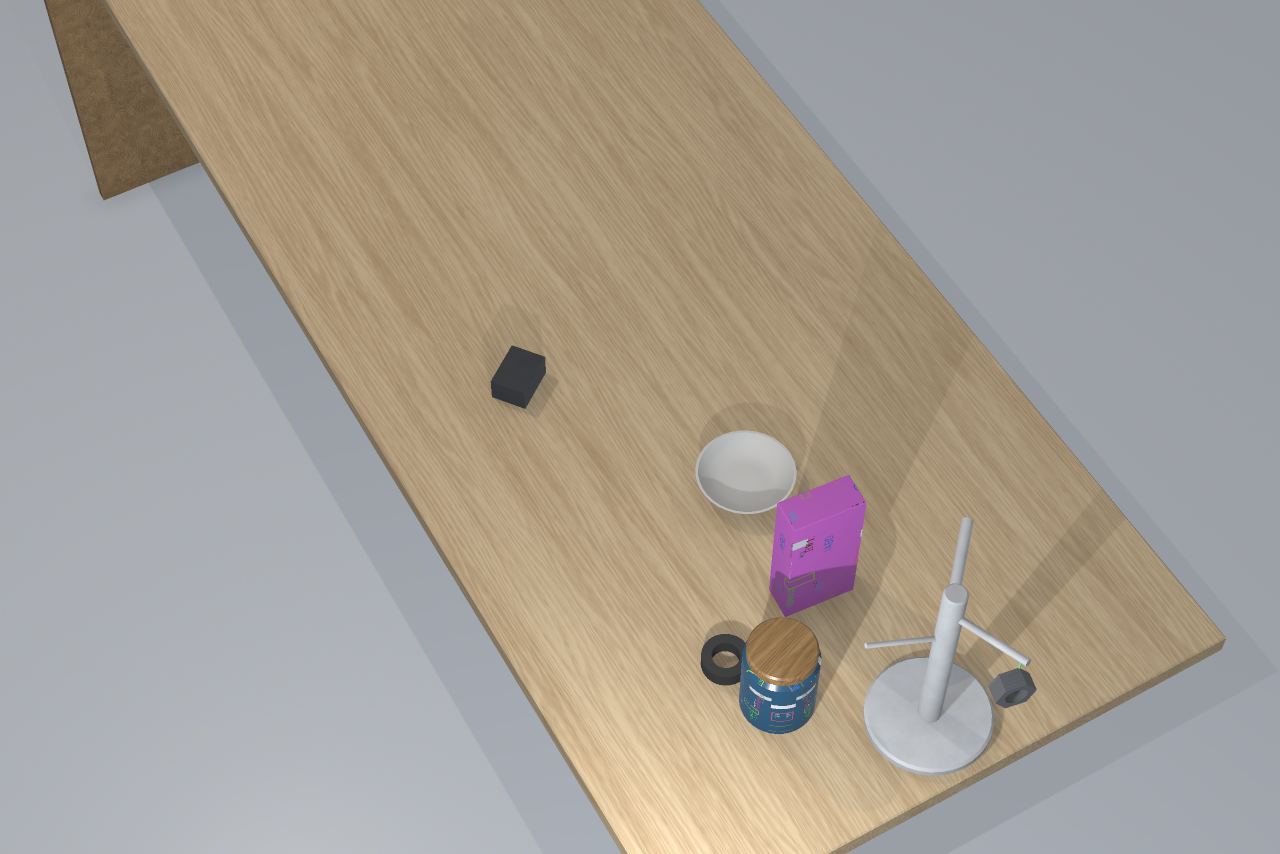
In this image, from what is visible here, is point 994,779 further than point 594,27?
Yes

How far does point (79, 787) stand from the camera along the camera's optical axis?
3.305 m

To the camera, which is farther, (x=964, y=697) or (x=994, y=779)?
(x=994, y=779)

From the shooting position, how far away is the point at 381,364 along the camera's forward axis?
2.750m

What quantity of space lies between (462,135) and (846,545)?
2.790ft

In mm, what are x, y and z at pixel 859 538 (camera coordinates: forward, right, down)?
(2476, 242, 123)

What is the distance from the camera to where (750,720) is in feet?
8.055

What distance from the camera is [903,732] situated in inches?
96.28

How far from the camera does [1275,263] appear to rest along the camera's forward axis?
388.9 centimetres

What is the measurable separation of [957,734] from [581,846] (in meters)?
0.955

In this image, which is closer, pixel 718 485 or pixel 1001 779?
pixel 718 485

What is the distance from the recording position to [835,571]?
251.2 cm

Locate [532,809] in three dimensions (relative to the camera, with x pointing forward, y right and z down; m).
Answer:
(3.286, -0.157, 0.559)

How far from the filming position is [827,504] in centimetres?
241.7

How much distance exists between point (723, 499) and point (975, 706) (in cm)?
38.7

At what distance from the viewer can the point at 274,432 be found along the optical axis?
3.675m

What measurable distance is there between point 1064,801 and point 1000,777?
9.8 centimetres
